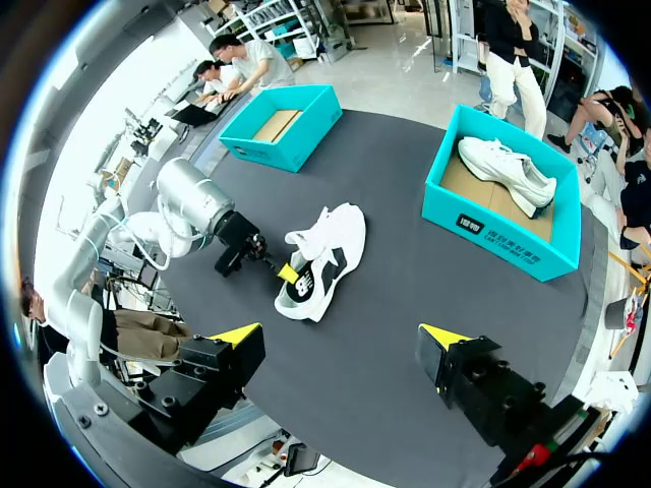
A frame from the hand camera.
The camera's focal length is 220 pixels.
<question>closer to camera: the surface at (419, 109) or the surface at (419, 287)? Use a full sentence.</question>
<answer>Between the surface at (419, 287) and the surface at (419, 109), the nearer to the camera turns out to be the surface at (419, 287).</answer>
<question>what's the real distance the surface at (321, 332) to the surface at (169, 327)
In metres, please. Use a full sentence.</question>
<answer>The distance from the surface at (321, 332) to the surface at (169, 327) is 1.502 m.</answer>
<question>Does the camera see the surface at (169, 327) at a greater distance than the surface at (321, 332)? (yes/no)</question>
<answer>yes</answer>
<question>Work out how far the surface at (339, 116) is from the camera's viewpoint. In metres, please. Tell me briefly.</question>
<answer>The camera depth at the surface at (339, 116) is 0.659 m.</answer>
